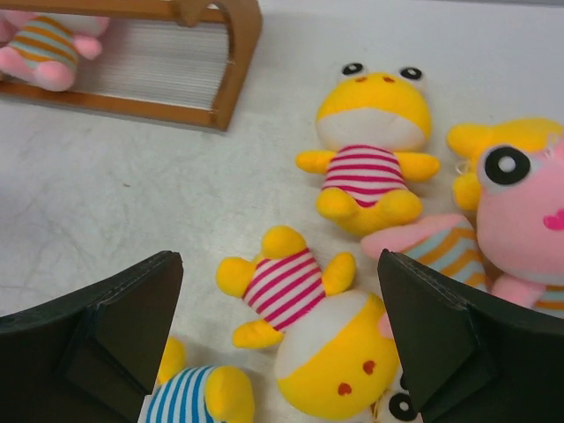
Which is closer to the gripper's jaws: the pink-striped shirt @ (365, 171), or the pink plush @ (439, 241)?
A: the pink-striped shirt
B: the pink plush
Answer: B
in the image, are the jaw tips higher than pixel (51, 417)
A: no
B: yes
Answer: B
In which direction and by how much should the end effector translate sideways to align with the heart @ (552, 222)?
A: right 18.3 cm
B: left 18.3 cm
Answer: A
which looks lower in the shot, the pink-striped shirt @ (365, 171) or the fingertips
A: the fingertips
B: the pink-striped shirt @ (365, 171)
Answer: A
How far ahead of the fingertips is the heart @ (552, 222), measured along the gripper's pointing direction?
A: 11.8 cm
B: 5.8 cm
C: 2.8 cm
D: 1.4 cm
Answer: B
